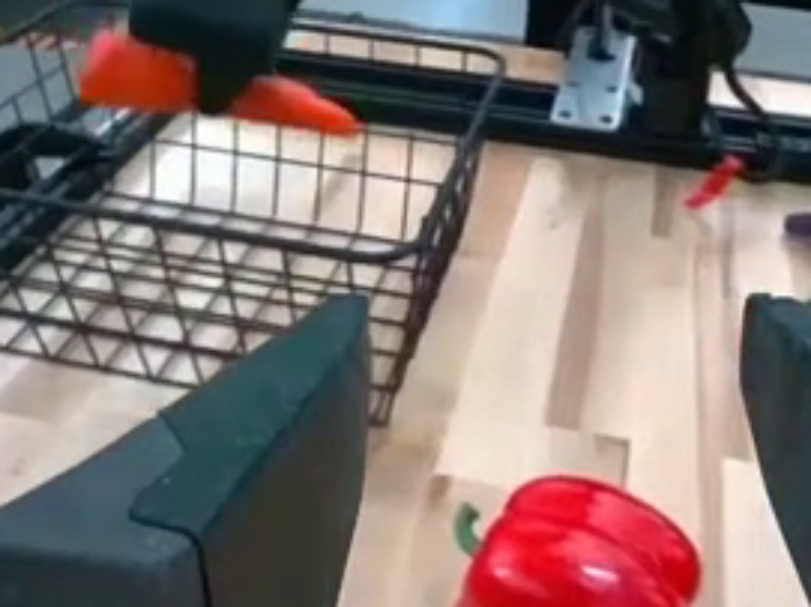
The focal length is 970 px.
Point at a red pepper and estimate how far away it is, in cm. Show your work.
Pixel: (588, 569)
Endpoints: (465, 584), (698, 584)
Size in pixels = 698 - 465 = 233 px
Actual size ≈ 8.2 cm
Distance from the camera = focal length · actual size / size in pixels = 970 · 8.2 / 233 = 34.1 cm
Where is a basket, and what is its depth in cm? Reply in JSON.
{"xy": [34, 246], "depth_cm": 57.6}
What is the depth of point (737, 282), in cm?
59.0
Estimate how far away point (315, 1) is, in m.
3.196
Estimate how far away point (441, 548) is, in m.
0.412
